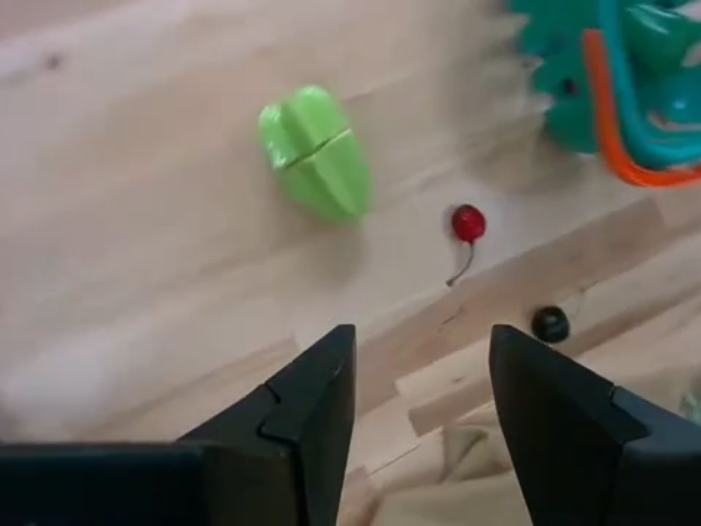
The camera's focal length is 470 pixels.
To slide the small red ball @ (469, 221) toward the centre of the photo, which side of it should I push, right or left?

Right

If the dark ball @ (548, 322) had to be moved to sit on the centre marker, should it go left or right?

Left

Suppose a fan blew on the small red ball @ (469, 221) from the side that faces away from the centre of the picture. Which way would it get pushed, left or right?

Left

